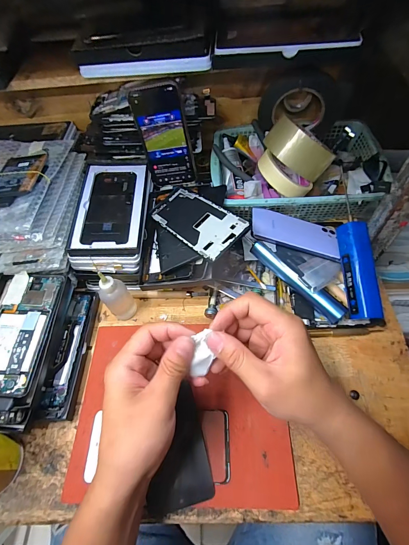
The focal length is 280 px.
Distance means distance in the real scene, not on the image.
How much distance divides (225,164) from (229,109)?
0.101 metres

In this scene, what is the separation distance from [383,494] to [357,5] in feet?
1.773

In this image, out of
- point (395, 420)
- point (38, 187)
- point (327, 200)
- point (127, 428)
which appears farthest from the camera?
point (327, 200)

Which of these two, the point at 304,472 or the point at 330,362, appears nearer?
the point at 304,472

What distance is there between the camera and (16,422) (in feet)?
1.087

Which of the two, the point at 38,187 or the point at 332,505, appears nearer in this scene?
the point at 332,505

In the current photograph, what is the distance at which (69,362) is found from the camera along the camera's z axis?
38.0 centimetres

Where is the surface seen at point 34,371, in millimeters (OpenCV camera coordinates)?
(-202, 118, 338)

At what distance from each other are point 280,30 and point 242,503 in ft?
1.875

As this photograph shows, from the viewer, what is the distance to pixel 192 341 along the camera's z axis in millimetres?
248

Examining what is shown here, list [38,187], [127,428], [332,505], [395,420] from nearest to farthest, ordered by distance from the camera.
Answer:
[127,428] < [332,505] < [395,420] < [38,187]

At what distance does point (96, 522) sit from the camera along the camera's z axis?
0.698ft

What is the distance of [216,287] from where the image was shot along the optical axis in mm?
414

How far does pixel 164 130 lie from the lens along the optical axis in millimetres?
425

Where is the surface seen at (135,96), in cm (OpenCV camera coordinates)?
(-9.5, -24.4, 39.4)

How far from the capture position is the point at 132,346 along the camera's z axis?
24.9 cm

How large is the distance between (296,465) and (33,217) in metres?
0.427

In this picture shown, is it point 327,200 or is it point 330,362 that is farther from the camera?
point 327,200

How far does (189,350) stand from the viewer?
0.247 metres

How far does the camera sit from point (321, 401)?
0.776 ft

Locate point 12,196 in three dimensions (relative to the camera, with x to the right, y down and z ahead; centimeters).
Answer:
(-25.0, -9.9, 36.9)

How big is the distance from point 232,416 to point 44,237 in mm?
323

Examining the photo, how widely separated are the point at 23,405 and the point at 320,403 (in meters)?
0.327
